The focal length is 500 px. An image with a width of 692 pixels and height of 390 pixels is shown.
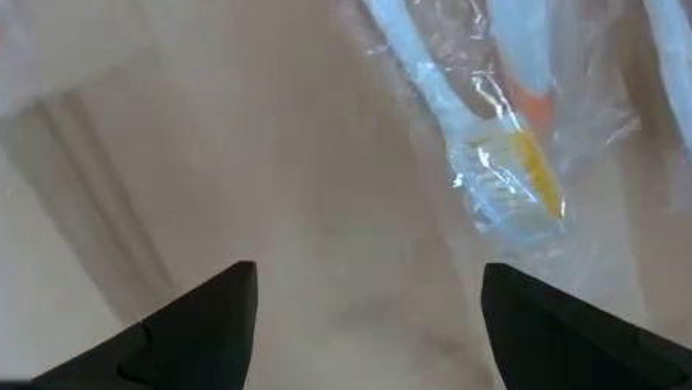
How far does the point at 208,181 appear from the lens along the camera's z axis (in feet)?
0.37

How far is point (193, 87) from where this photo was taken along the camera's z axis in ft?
0.35

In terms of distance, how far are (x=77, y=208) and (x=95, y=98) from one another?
2.7 cm

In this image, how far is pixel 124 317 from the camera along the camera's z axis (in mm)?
126

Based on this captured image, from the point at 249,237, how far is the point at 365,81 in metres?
0.05

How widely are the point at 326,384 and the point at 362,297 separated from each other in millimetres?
30

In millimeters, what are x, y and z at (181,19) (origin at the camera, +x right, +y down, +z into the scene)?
(-34, -36, 101)

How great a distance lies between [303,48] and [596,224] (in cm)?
8.2

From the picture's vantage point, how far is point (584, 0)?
105mm

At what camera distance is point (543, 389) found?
8.3 centimetres

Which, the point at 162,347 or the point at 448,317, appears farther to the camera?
the point at 448,317

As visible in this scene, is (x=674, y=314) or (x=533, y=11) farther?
(x=674, y=314)

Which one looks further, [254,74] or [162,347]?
[254,74]

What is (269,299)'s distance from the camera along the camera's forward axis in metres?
0.13

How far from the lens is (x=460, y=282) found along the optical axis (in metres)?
0.13

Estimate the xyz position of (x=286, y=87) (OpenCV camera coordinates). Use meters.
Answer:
(-0.013, -0.023, 0.107)

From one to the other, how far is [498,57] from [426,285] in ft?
0.19

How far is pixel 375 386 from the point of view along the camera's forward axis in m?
0.14

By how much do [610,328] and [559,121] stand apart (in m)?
0.05

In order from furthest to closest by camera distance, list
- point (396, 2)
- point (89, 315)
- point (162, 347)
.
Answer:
1. point (89, 315)
2. point (396, 2)
3. point (162, 347)

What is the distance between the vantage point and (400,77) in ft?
0.35

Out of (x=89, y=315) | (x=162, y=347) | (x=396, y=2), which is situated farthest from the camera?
(x=89, y=315)

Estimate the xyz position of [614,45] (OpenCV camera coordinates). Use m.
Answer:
(0.058, -0.032, 0.108)
